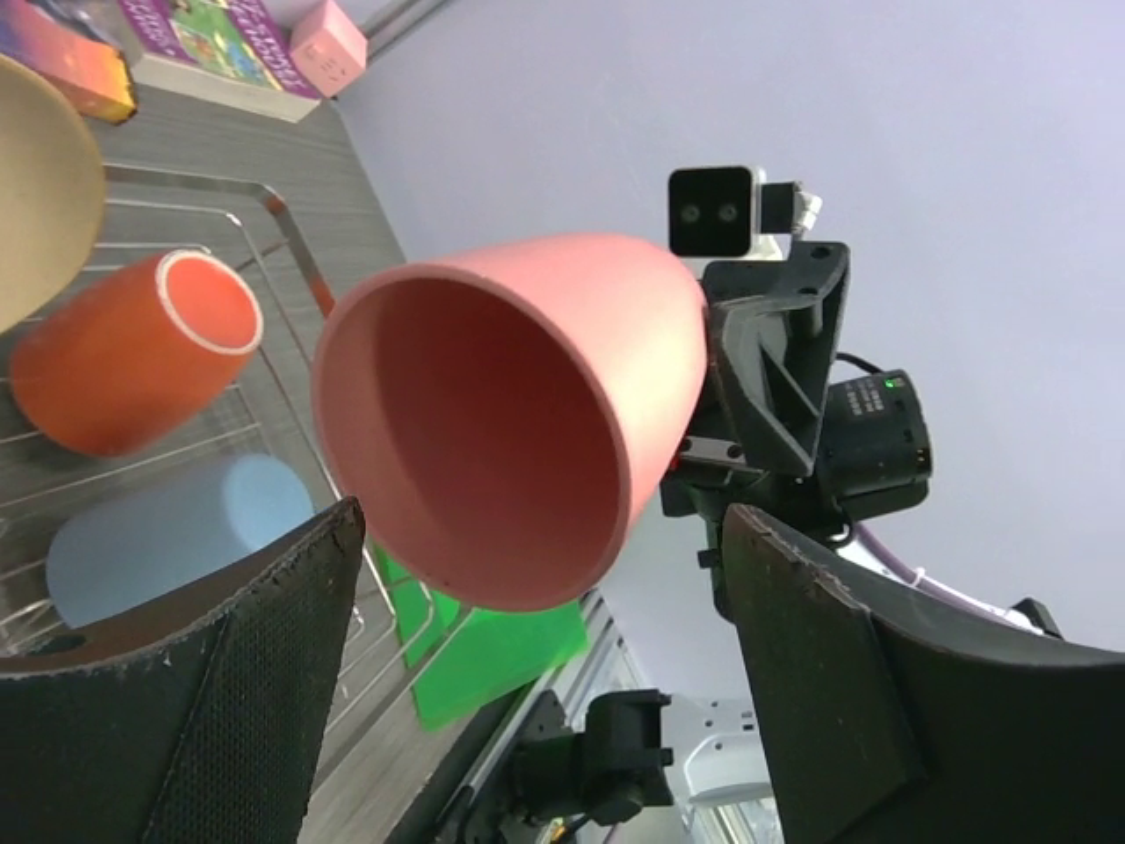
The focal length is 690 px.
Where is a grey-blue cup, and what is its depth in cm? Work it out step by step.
Pixel: (137, 545)
Opposite edges: (48, 585), (298, 477)
Apparent size = sqrt((298 - 48)^2 + (585 - 477)^2) = 272 px
Actual size: about 12.3 cm
Distance from the camera = focal length * actual size / apparent size = 690 * 12.3 / 272 = 31.2 cm
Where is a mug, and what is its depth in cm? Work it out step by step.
Pixel: (150, 343)
Opposite edges: (35, 424), (241, 280)
Apparent size = sqrt((241 - 35)^2 + (424 - 280)^2) = 251 px
Actual size: about 12.2 cm
Distance from the camera = focal length * actual size / apparent size = 690 * 12.2 / 251 = 33.5 cm
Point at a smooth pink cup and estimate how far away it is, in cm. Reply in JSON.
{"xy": [505, 391], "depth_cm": 19.4}
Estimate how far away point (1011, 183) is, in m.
0.653
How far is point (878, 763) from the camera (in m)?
0.077
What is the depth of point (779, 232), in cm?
31.9
